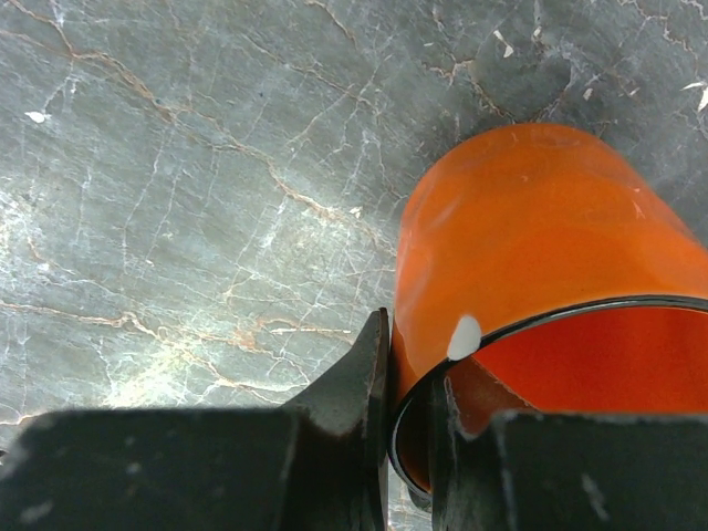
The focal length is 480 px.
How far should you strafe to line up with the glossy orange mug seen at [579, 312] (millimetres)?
Around 30 mm right.

